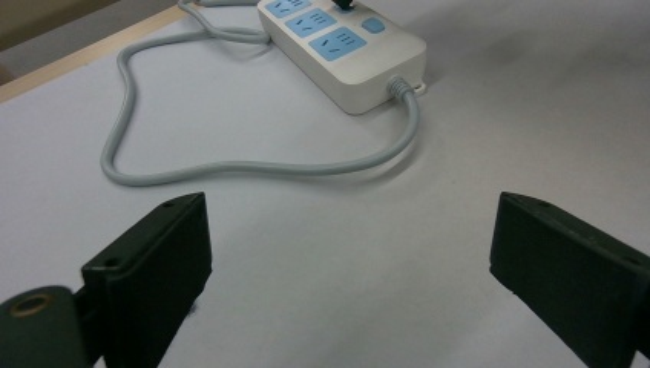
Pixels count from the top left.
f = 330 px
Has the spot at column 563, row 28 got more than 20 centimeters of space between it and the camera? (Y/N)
Y.

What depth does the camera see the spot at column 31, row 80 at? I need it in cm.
Approximately 34.9 centimeters.

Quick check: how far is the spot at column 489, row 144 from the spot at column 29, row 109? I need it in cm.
Approximately 40.1 centimeters.

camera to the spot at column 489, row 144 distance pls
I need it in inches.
Approximately 8.1 inches.

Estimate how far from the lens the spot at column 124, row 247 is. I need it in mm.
Approximately 67 millimeters.

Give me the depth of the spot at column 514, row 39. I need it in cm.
Approximately 26.3 centimeters.

